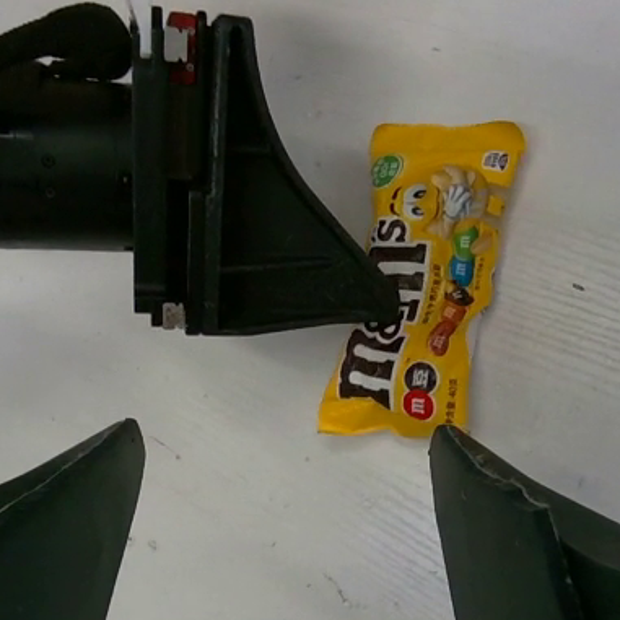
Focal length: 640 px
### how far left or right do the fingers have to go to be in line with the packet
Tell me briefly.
Approximately 5.1 cm right.

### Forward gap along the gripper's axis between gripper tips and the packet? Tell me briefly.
Close to 9.8 cm.

